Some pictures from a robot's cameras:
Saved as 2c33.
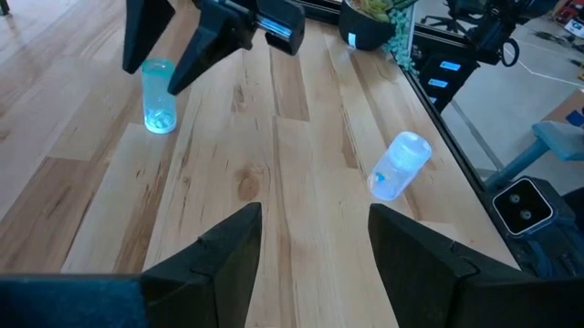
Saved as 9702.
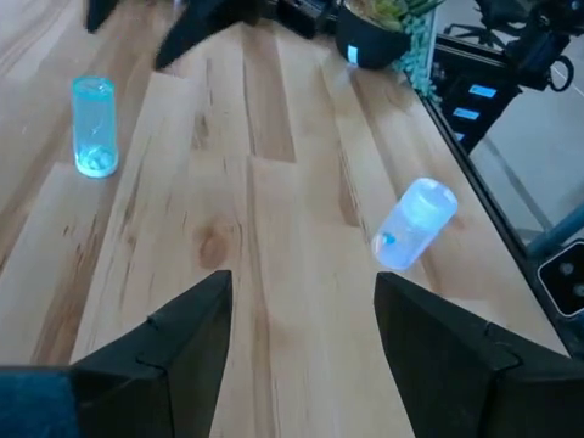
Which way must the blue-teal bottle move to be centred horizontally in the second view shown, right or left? Right.
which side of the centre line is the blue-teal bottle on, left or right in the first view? Right.
